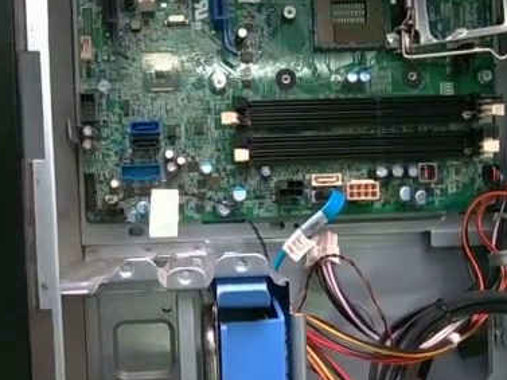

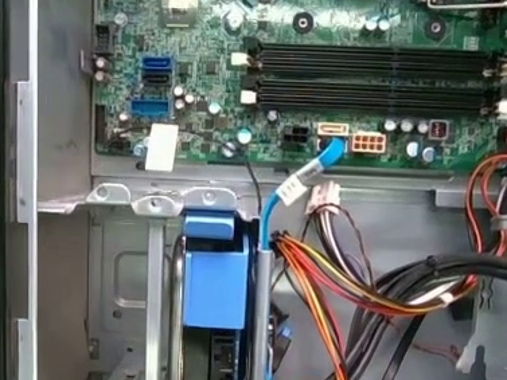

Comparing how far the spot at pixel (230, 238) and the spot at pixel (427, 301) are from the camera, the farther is the spot at pixel (427, 301).
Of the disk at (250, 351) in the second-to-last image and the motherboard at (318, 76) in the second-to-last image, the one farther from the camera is the motherboard.
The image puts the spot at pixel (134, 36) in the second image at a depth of 31.4 centimeters.
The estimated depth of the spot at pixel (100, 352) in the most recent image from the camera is 33.4 centimeters.
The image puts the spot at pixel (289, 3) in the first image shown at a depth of 32.0 centimeters.
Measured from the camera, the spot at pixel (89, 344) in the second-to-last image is 31.0 centimeters away.
